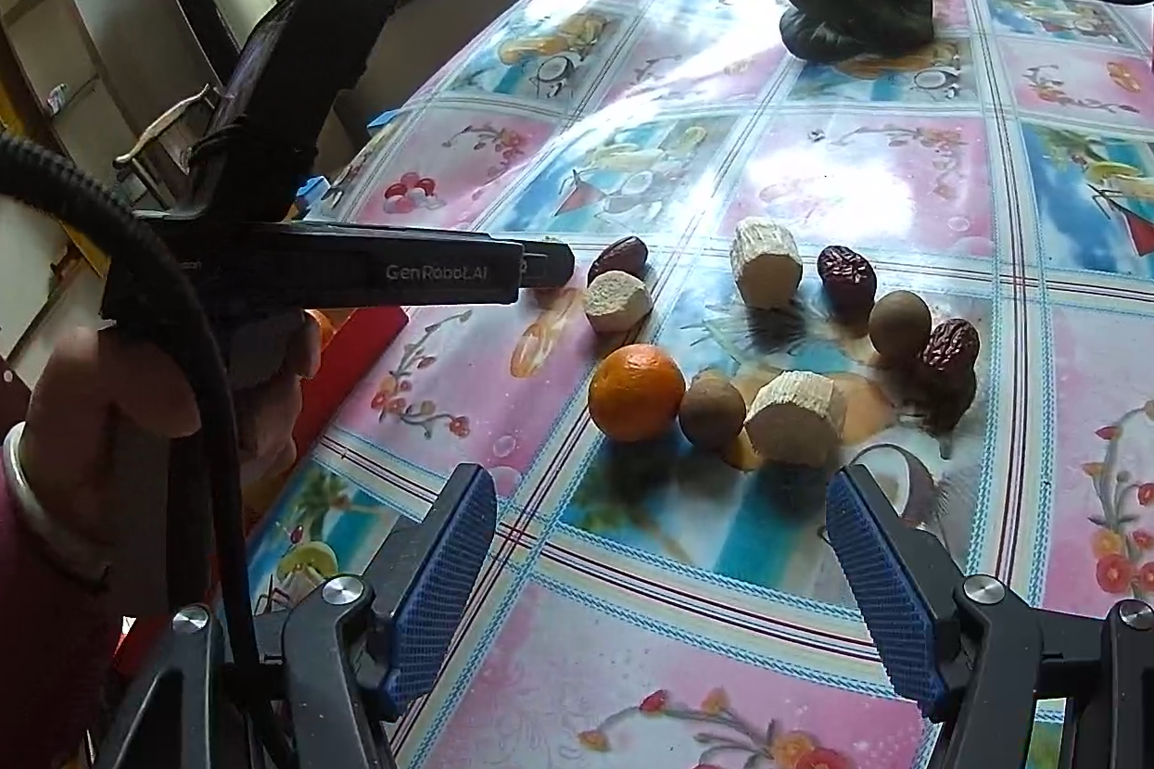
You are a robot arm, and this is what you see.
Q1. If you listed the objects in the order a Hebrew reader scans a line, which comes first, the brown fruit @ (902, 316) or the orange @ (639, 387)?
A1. The brown fruit

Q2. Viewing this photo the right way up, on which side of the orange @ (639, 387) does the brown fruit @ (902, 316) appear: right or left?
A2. Right

